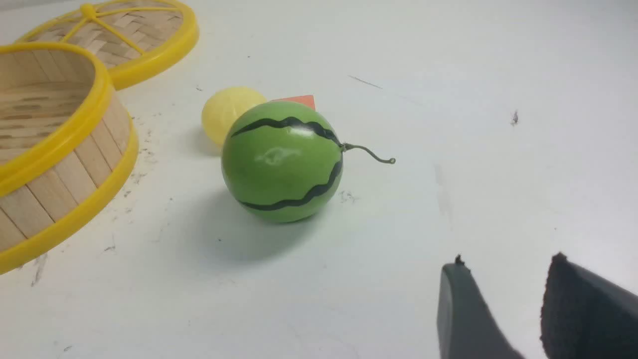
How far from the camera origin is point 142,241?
0.30 meters

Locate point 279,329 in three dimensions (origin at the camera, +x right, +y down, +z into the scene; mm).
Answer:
(-26, 76, 243)

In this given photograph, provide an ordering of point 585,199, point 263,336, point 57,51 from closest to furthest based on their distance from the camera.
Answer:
point 263,336
point 585,199
point 57,51

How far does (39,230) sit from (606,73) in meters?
0.45

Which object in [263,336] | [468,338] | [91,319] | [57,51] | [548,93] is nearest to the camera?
[468,338]

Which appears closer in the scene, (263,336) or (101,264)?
(263,336)

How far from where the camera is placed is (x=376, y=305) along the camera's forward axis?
247 mm

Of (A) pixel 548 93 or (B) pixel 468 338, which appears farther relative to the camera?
(A) pixel 548 93

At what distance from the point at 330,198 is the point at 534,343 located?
137mm

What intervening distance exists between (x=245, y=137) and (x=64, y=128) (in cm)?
13.2

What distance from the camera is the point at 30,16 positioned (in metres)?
0.66

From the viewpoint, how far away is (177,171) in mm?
356

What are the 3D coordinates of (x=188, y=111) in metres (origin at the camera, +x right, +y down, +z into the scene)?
(-0.129, -0.070, 0.418)

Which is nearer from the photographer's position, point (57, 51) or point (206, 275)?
point (206, 275)

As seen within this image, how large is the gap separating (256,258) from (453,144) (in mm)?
168

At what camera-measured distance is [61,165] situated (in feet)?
0.97

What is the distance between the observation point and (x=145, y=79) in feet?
1.55

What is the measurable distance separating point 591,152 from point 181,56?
40.6 centimetres

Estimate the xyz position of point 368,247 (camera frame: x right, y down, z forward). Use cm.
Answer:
(2.4, 3.7, 27.7)

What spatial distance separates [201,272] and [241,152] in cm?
8.1

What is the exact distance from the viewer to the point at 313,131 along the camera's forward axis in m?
0.26

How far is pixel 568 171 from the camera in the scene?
0.993 feet

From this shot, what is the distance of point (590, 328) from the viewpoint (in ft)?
0.28
